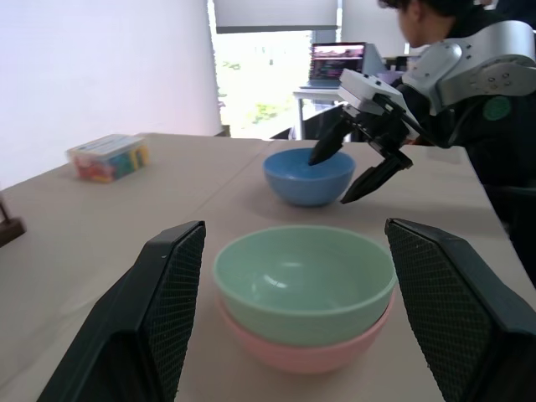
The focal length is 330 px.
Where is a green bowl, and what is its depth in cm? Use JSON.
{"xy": [300, 285], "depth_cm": 30.9}
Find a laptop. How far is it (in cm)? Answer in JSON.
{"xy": [348, 59], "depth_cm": 160.4}
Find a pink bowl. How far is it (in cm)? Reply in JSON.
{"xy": [300, 360], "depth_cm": 20.6}
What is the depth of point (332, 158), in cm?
49.4
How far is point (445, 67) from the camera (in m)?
0.349
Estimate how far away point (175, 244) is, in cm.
7.9
